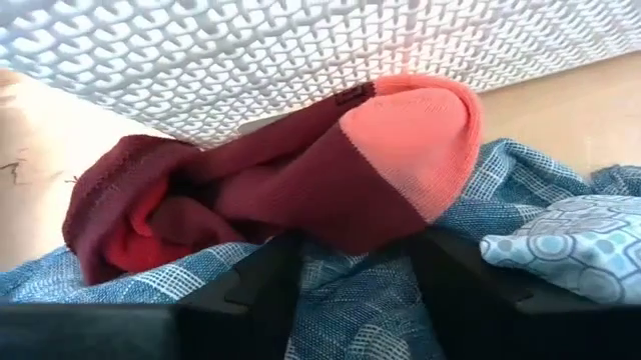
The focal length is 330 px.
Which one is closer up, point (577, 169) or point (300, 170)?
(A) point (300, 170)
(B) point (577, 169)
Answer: (A)
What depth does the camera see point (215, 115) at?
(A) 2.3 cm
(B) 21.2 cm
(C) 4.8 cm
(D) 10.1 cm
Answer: (D)
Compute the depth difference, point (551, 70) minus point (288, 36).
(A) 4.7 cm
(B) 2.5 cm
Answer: (A)
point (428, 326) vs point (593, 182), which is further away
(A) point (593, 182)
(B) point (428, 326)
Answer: (A)
